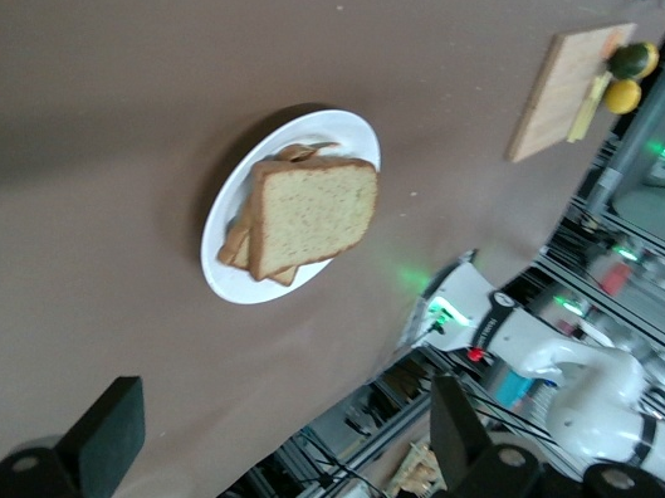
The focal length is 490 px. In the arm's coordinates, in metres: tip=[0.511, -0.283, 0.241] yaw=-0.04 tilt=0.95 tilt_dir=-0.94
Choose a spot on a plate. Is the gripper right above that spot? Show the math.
Plate: pixel (347, 137)
Where the gripper would land: (36, 97)
Error right in the picture ≈ 0.243 m
Error up in the picture ≈ -0.141 m
Picture right, in the arm's axes = (cos(yaw), sin(yaw)) = (cos(-0.04), sin(-0.04)) = (0.999, -0.040)
Picture up, in the arm's axes = (-sin(yaw), cos(yaw)) = (0.040, 0.999)
Move = error right × picture right + error up × picture up = 0.243 × (0.999, -0.040) + (-0.141) × (0.040, 0.999) = (0.237, -0.151) m
Goal = tip + move = (0.511, -0.283) + (0.237, -0.151) = (0.748, -0.434) m
Distance to move = √(0.237² + (-0.151)²) = 0.281 m
Lined up (within 0.02 m)? 0.281 ≥ 0.02, so no
